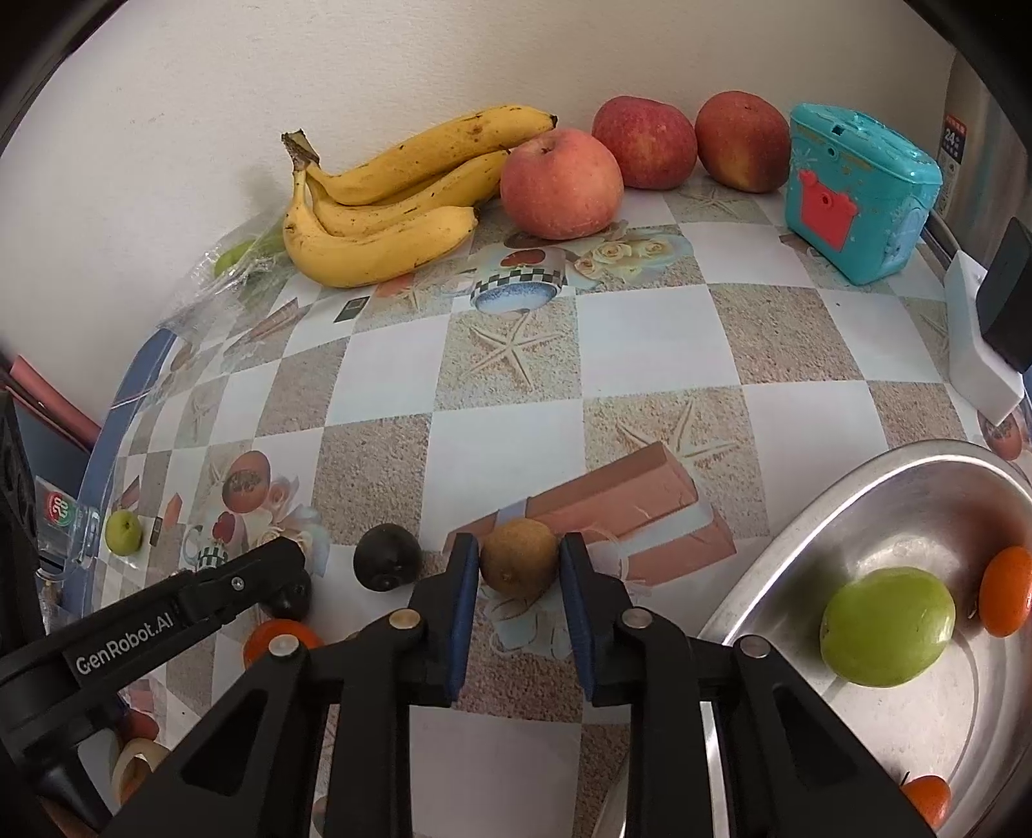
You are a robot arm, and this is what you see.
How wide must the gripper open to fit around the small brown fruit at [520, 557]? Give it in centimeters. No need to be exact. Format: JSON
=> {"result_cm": 3}
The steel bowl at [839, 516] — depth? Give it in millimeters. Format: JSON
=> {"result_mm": 83}
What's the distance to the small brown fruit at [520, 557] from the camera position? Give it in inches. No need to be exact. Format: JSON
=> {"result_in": 5}
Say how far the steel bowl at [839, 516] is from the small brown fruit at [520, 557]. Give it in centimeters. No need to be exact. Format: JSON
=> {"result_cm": 10}
